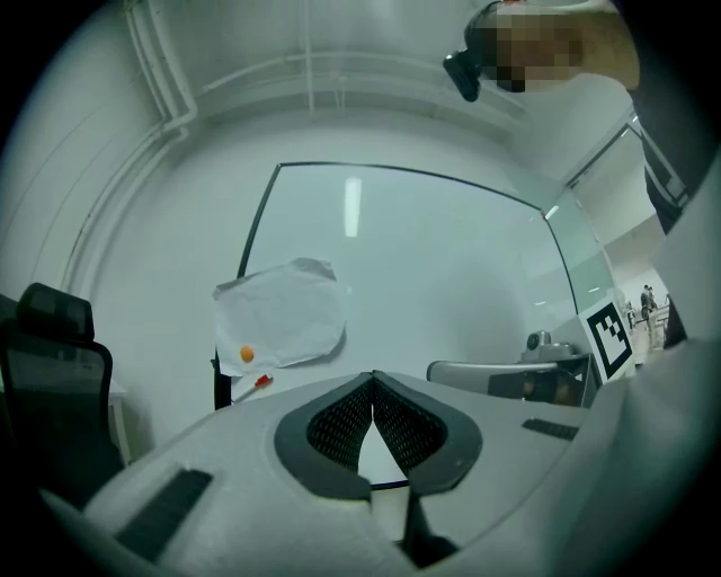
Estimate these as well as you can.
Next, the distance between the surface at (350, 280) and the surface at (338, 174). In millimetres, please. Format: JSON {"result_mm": 365}
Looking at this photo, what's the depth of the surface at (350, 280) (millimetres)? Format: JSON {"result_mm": 376}
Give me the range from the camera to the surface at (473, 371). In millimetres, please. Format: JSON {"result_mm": 113}
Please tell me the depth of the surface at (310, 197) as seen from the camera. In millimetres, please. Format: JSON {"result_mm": 440}
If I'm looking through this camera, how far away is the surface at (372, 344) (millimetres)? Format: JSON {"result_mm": 339}
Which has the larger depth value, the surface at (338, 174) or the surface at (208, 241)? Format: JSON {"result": "surface at (338, 174)"}
